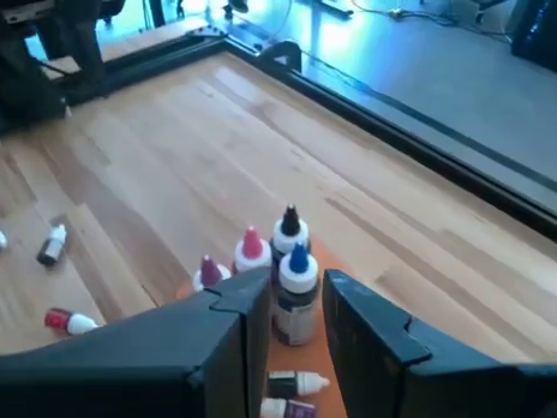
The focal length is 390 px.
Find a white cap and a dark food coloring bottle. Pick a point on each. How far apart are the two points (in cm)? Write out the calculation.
White cap: pixel (274, 406), depth: about 29.3 cm
Dark food coloring bottle: pixel (53, 248), depth: about 40.4 cm
Offset in the image plane: about 25.3 cm
Depth offset = 40.4 - 29.3 = 11.1 cm
Distance = sqrt(offset in the image plane^2 + depth offset^2) = sqrt(25.3^2 + 11.1^2) = 27.6 cm
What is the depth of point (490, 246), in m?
0.407
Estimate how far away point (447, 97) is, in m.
2.198
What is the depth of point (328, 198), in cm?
46.4
